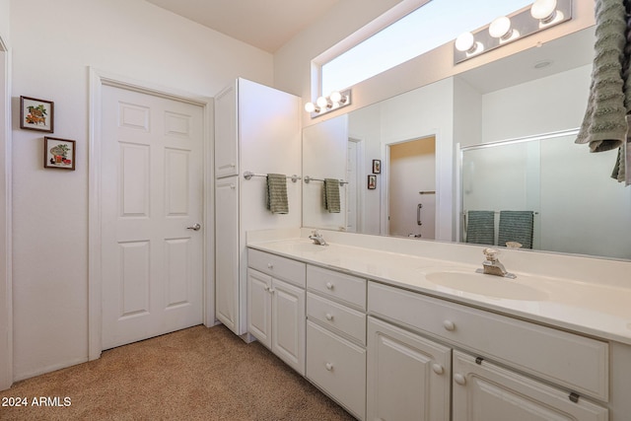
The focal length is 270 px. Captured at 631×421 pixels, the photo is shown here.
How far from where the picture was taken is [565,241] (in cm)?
115

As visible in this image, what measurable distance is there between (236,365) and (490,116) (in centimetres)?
214

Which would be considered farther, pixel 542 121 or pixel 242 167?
pixel 242 167

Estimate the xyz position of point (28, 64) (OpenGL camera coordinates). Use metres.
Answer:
(-1.79, 0.91, -1.69)

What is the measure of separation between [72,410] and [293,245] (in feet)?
5.04

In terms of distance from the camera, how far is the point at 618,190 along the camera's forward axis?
1.04 metres

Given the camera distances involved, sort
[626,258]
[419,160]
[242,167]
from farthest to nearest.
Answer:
[242,167], [419,160], [626,258]

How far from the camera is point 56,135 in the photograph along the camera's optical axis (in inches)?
69.9

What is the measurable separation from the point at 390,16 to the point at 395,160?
954mm

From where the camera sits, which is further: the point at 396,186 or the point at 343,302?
the point at 396,186

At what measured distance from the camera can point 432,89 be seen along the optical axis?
1578 mm

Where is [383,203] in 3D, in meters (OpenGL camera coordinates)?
(0.46, 0.05, -1.86)

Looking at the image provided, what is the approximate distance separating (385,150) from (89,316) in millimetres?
2347

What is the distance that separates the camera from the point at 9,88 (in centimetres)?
161

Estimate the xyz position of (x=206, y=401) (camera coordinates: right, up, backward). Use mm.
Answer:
(-611, -1073, -1525)

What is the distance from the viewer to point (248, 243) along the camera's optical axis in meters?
2.14

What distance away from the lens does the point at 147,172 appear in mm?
2193

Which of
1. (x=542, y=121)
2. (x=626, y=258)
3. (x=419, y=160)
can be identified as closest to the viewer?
(x=626, y=258)

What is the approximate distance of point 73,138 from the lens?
6.01 feet

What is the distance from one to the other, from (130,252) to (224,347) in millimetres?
1041

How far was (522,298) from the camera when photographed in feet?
3.55

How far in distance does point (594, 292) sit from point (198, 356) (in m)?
2.23

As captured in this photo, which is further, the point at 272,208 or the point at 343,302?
the point at 272,208
